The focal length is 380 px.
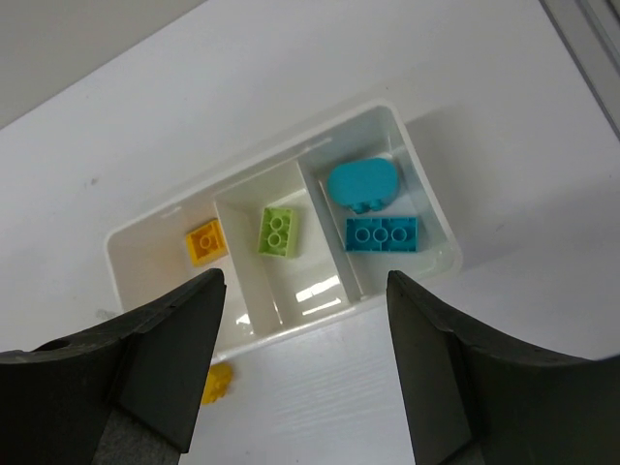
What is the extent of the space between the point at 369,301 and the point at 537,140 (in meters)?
0.213

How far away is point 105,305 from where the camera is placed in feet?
1.475

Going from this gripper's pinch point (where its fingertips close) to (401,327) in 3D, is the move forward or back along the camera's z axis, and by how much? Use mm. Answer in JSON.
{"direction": "back", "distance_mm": 29}

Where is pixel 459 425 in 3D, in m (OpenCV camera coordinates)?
(0.027, 0.037, 0.071)

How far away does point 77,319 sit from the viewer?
46.0cm

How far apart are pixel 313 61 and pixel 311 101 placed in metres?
0.044

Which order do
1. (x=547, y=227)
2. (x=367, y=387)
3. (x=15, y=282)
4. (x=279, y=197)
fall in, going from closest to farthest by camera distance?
1. (x=547, y=227)
2. (x=367, y=387)
3. (x=279, y=197)
4. (x=15, y=282)

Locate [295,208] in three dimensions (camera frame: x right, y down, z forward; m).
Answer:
(-0.023, -0.021, 0.385)

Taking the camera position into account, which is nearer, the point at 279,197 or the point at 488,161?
the point at 488,161

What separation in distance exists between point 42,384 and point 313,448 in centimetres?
36.1

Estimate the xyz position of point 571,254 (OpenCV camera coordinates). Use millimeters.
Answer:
(212, 21, 316)

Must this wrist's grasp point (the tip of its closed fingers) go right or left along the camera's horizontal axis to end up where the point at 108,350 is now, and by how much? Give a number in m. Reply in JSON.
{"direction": "left", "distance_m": 0.034}

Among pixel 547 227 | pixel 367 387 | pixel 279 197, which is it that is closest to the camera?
pixel 547 227

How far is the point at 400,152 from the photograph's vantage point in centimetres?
31.2

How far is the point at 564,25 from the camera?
0.343m

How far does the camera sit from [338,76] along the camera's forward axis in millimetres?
394

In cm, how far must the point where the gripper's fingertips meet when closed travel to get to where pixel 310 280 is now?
22.7

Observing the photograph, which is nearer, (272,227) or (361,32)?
(272,227)

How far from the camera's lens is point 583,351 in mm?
306

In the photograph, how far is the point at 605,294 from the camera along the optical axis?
30.6cm

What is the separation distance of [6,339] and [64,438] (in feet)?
1.878

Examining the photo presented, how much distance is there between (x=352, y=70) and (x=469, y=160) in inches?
5.92

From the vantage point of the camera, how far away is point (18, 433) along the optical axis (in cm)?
5.4

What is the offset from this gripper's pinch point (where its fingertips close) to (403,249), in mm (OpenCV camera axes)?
(79, -2, 180)

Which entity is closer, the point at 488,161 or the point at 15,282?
the point at 488,161

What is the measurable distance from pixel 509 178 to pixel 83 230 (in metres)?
0.485

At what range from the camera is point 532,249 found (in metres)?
0.324
